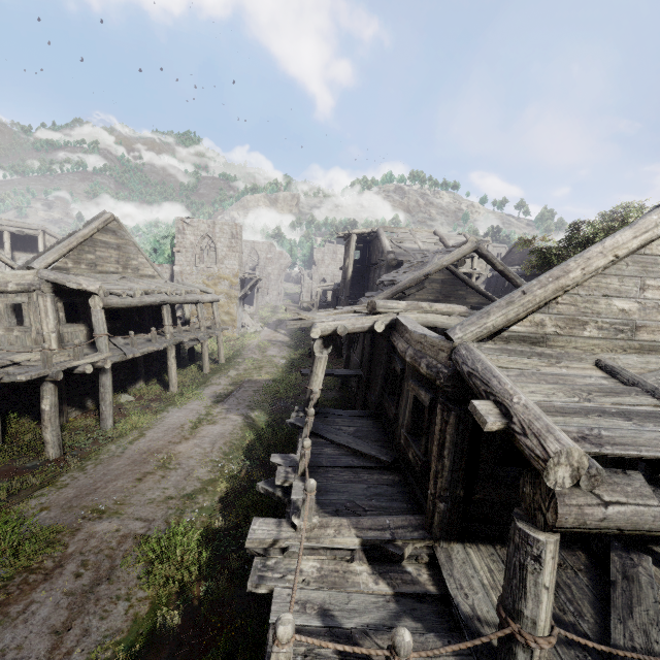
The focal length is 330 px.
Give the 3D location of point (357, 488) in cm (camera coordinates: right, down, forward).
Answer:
(54, 312, 651)

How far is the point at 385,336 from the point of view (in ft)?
33.9

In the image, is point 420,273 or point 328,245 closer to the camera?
point 420,273

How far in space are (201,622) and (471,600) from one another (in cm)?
456

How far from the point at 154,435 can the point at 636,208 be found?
1200 inches

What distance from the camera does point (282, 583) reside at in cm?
455

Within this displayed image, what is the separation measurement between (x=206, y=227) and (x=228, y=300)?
23.9 feet

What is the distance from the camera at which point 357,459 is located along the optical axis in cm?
749

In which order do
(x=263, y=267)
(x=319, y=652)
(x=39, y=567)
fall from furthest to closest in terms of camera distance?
(x=263, y=267) > (x=39, y=567) > (x=319, y=652)

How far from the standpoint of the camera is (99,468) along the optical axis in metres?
9.77

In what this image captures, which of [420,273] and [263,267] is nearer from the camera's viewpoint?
[420,273]

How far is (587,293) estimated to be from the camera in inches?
214

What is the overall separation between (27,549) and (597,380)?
10759 mm

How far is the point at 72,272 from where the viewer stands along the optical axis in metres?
14.0

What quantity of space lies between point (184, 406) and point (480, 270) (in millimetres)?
22364

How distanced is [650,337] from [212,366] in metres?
22.2

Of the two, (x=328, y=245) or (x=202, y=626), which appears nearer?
(x=202, y=626)

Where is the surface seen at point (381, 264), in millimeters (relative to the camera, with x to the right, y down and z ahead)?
(3749, -4809, 24234)

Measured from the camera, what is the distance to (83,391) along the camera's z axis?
14.2m

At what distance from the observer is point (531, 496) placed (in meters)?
3.43

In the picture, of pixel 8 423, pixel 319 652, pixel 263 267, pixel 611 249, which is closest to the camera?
pixel 319 652

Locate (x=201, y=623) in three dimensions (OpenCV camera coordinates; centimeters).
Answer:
(-221, 505, 568)

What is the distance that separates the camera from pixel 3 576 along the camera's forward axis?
6090mm
